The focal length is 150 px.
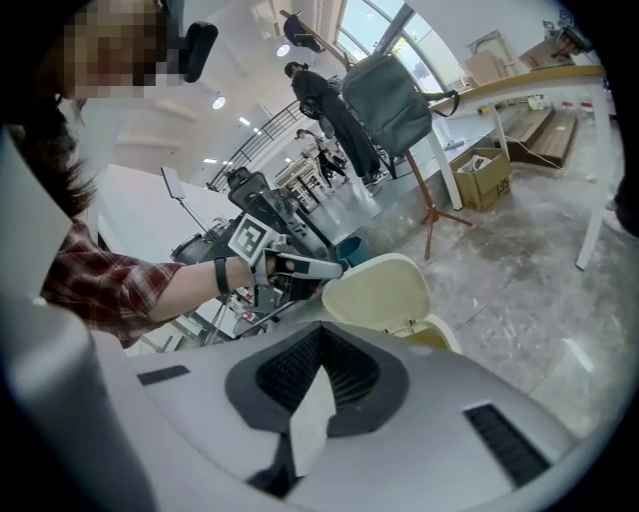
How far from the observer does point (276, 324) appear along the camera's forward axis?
1418 mm

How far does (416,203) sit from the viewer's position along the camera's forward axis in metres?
1.032

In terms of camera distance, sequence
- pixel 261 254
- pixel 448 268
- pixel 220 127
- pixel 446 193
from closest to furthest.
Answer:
pixel 261 254
pixel 448 268
pixel 446 193
pixel 220 127

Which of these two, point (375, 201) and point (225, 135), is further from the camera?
point (225, 135)

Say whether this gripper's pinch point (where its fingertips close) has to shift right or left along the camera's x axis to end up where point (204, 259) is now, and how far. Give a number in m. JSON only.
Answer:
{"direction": "left", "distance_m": 0.542}

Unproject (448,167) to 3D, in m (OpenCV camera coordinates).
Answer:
(0.848, -0.557, 0.767)

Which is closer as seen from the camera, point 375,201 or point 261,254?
point 261,254

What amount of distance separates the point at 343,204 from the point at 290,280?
176.3 centimetres

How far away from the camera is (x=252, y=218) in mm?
238

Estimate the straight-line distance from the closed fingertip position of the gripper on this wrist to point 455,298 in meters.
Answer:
0.830

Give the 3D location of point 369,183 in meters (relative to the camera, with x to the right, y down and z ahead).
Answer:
(0.565, -0.802, 1.693)

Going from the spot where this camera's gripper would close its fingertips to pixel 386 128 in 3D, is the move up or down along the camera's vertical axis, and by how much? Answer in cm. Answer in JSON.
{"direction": "up", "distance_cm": 57.5}

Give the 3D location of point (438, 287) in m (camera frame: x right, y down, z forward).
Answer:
(0.625, 0.202, 0.687)

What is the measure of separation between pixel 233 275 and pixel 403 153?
32.44 inches

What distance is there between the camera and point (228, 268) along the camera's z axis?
247 mm

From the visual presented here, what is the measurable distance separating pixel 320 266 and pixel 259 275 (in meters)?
0.101

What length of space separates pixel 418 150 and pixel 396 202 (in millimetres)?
1300

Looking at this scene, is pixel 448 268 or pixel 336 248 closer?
pixel 448 268

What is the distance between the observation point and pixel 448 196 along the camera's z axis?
1.010m

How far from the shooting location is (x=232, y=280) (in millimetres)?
249

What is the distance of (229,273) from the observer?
24.7 cm

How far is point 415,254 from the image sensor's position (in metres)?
0.962

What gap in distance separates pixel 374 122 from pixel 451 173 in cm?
71.9

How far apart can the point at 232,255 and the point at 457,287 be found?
3.582 feet

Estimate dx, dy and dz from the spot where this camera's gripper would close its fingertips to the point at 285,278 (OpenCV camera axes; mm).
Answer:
(-59, -4, 148)

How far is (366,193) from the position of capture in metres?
1.600

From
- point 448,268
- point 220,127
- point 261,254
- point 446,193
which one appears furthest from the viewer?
point 220,127
